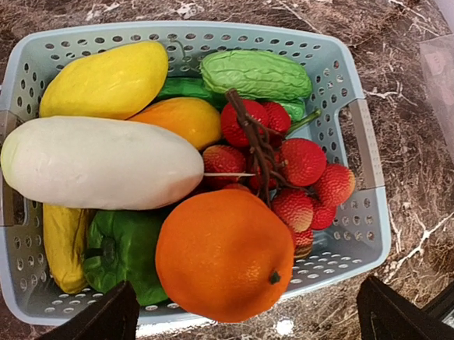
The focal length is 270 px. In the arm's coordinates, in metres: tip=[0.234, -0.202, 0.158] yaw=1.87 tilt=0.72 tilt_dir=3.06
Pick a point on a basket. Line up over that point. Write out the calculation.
Basket: at (353, 246)
Where the gripper would land: (236, 287)
Error right in the picture ~ 0.134 m
Error up in the picture ~ 0.000 m
Picture right, in the arm's axes = (cos(yaw), sin(yaw)) = (cos(1.87), sin(1.87)) = (-0.295, 0.956)
Picture up, in the arm's axes = (-sin(yaw), cos(yaw)) = (-0.956, -0.295)
Move = error right * picture right + error up * picture up = 0.134 * (-0.295, 0.956) + 0.000 * (-0.956, -0.295) = (-0.040, 0.128) m
Goal = tip + move = (0.234, -0.202) + (-0.040, 0.128) = (0.194, -0.074) m
Distance to move = sqrt((-0.040)**2 + 0.128**2) = 0.134 m
Lined up to begin with (within 0.02 m)? 0.134 >= 0.02, so no
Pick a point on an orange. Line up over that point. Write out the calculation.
Orange: at (226, 248)
Where the gripper would land: (236, 287)
Error right in the picture ~ -0.005 m
Error up in the picture ~ 0.018 m
Picture right, in the arm's axes = (cos(yaw), sin(yaw)) = (cos(1.87), sin(1.87)) = (-0.295, 0.956)
Picture up, in the arm's axes = (-sin(yaw), cos(yaw)) = (-0.956, -0.295)
Move = error right * picture right + error up * picture up = -0.005 * (-0.295, 0.956) + 0.018 * (-0.956, -0.295) = (-0.016, -0.010) m
Goal = tip + move = (0.234, -0.202) + (-0.016, -0.010) = (0.218, -0.212) m
Distance to move = sqrt((-0.016)**2 + (-0.010)**2) = 0.019 m
Lined up to begin with (within 0.02 m)? 0.019 < 0.02, so yes
